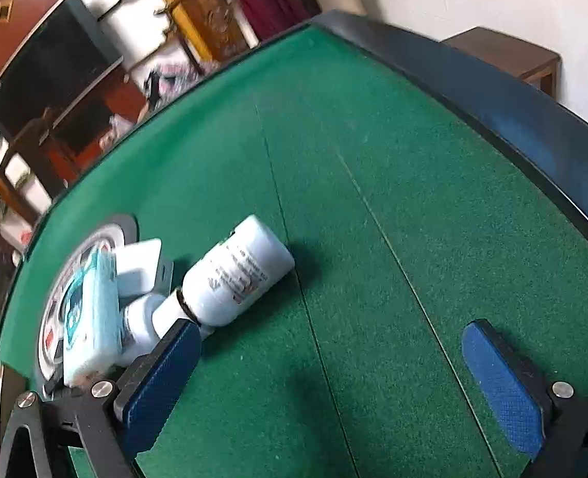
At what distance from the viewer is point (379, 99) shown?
23.4 centimetres

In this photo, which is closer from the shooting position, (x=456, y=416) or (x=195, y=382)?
(x=456, y=416)

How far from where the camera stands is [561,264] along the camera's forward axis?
101 millimetres

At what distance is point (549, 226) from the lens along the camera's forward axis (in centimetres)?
11.3

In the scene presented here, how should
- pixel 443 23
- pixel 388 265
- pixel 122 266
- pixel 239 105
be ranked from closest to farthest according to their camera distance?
pixel 388 265, pixel 122 266, pixel 239 105, pixel 443 23

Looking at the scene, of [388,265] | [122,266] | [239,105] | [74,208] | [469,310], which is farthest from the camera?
[74,208]

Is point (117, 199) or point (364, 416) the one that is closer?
point (364, 416)

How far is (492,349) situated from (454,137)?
5.53 inches

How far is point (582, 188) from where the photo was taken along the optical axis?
105 millimetres

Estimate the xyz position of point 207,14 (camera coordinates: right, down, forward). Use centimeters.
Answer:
(-34.7, -82.2, 93.2)

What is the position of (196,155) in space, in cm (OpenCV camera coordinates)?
(-10.8, -8.9, 32.7)

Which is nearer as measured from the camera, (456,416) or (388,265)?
(456,416)

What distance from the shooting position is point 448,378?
10.3 cm

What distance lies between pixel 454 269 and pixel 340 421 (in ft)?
0.27

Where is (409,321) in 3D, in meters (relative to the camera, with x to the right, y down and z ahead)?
(0.048, 0.035, 0.125)

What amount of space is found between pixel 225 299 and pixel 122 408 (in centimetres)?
8.4

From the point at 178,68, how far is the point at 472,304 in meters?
1.88

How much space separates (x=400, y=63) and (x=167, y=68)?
1689mm

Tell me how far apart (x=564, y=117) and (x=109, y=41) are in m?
2.26

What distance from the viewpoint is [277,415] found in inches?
4.97

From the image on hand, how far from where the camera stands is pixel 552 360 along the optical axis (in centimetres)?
8.4

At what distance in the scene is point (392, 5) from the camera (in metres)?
1.31

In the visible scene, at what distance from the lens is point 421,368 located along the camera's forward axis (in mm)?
111
